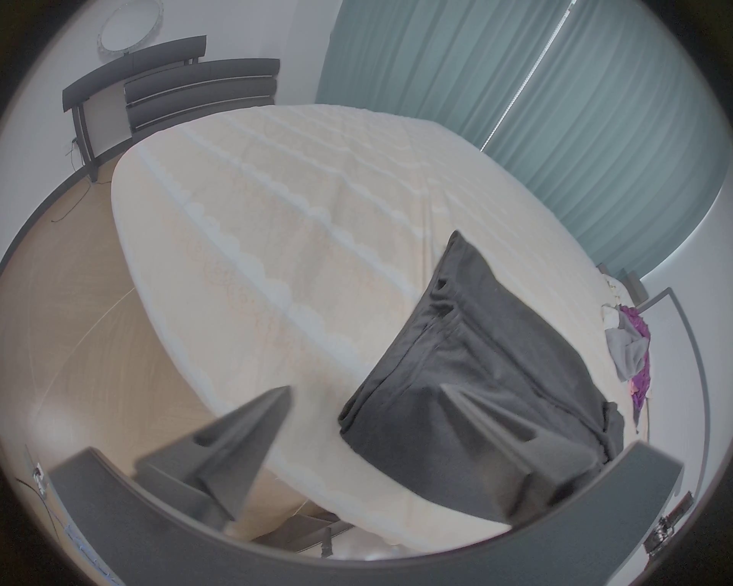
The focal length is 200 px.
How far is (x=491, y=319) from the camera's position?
0.15 meters

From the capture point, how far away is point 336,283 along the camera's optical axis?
0.14 meters

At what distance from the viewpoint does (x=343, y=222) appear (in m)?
0.17

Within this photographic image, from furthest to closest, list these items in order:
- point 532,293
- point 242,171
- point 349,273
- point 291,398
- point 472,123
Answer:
point 472,123, point 532,293, point 242,171, point 349,273, point 291,398

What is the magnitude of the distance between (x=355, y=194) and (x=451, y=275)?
5.24 inches

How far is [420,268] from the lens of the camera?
177mm

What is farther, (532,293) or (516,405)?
(532,293)

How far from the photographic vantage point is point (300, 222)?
0.16m

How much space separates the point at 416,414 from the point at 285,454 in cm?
8.2

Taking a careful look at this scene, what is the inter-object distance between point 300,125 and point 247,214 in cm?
26.9

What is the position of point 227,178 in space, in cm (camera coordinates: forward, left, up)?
(16.2, 14.3, 11.9)

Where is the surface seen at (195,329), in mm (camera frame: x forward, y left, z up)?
(100, 107, -23)

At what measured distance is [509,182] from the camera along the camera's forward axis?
661 millimetres

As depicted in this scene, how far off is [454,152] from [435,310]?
2.207 ft

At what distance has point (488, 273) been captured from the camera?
177 millimetres

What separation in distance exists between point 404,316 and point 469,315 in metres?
0.05

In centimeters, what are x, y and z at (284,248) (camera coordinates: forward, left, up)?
(14.2, 6.2, 3.4)

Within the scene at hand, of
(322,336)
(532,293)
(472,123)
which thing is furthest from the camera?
(472,123)

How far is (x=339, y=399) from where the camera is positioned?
0.348 ft

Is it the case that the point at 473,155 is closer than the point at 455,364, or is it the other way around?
the point at 455,364

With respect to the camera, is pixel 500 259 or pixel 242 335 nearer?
pixel 242 335

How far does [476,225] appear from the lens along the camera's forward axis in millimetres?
270

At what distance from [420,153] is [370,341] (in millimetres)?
435
